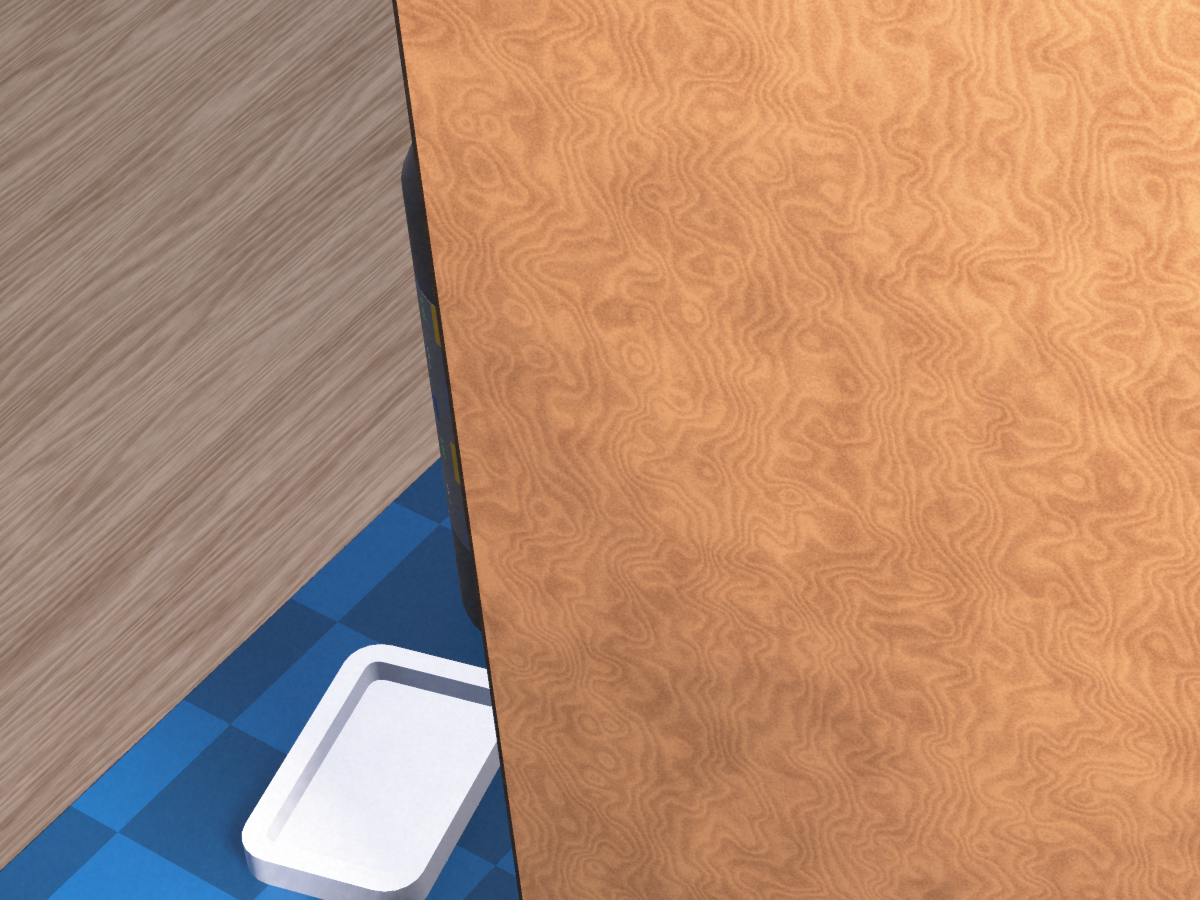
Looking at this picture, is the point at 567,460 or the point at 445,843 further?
the point at 445,843

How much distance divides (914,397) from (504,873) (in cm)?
41.0

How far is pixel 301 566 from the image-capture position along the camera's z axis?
2280 millimetres

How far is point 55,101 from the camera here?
2.63 m

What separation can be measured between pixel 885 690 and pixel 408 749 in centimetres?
36.1

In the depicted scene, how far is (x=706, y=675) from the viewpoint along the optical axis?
0.97m

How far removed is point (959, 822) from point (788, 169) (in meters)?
0.21

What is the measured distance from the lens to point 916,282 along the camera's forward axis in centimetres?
84.6

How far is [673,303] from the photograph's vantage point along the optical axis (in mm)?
885

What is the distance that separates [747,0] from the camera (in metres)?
0.81

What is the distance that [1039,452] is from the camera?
865 millimetres

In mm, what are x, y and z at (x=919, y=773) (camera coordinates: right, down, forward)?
(81, 82, 960)

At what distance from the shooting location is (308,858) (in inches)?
48.54

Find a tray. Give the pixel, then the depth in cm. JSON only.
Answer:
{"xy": [378, 780], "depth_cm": 126.8}

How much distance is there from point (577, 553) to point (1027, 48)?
0.23 metres

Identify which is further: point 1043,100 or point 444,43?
point 444,43

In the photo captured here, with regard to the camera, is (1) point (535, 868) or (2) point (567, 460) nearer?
(2) point (567, 460)

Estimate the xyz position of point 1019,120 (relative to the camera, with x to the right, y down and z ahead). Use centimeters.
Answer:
(8.9, -7.0, 80.2)
